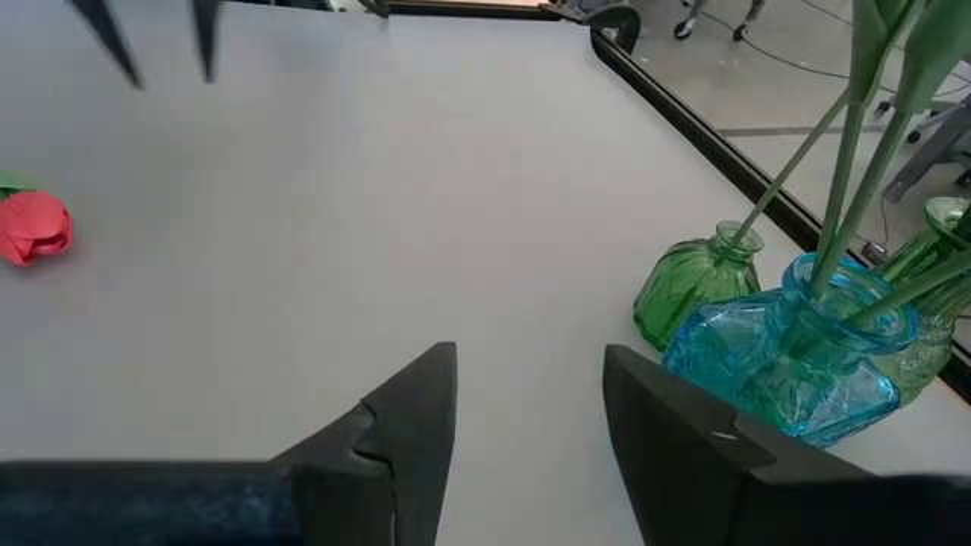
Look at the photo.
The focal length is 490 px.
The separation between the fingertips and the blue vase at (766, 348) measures 12.8 cm.
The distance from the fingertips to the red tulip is 30.7 cm.
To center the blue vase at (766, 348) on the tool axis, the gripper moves 9.9 cm right and 3.8 cm down.
